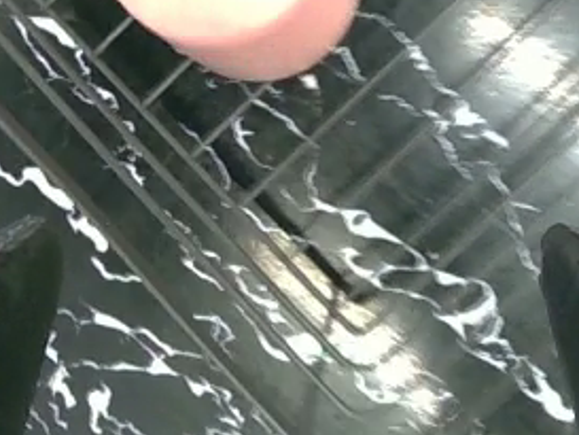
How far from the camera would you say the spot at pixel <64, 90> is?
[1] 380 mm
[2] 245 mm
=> [1] 380 mm
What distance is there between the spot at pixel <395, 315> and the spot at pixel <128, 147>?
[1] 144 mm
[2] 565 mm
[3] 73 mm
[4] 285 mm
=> [1] 144 mm
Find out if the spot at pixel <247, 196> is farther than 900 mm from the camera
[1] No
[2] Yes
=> [1] No
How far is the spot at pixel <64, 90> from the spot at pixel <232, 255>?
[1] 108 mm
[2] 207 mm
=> [1] 108 mm
